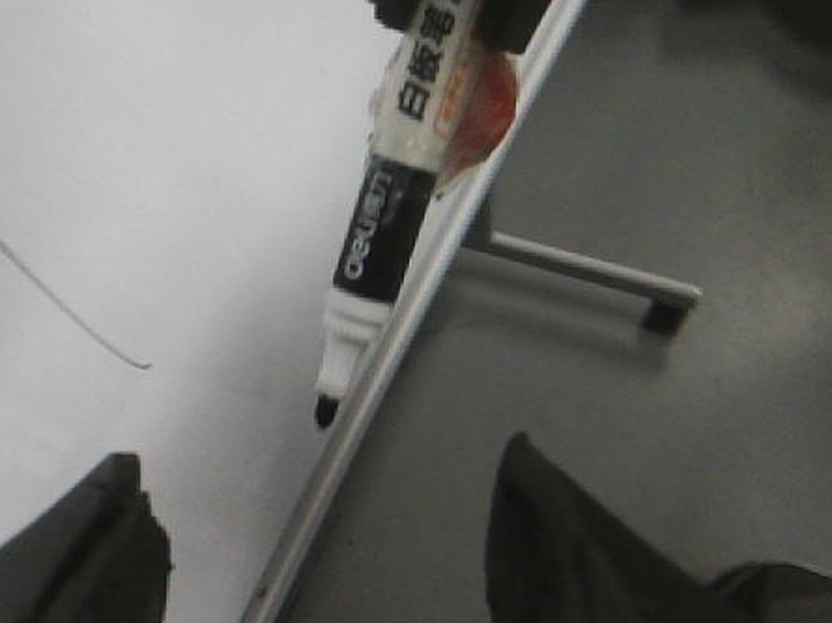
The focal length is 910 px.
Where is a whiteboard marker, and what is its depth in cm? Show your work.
Pixel: (430, 75)
Endpoints: (361, 187), (426, 210)
Apparent size = √((426 − 361)² + (210 − 187)²) = 69 px
Real size ≈ 1.4 cm
Distance = focal length × real size / apparent size = 910 × 1.4 / 69 = 18.5 cm
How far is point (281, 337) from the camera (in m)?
0.443
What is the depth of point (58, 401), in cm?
36.4
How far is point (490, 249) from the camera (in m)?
1.301
